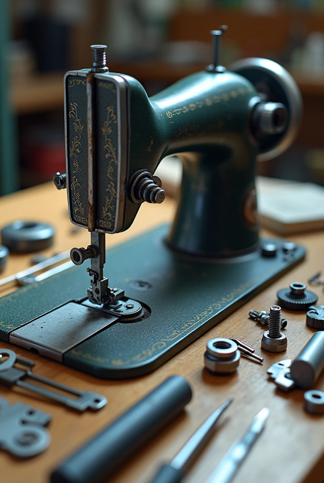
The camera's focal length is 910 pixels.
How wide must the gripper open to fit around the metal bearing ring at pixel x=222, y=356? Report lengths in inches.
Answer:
1.1 inches
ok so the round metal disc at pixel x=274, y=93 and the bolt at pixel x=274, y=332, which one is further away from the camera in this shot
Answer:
The round metal disc
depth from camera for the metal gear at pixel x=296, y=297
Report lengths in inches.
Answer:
31.6 inches
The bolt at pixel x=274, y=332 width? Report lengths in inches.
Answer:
0.7 inches
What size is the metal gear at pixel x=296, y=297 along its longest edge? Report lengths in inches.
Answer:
1.4 inches
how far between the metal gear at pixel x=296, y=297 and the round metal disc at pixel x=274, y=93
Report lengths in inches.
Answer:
9.6 inches
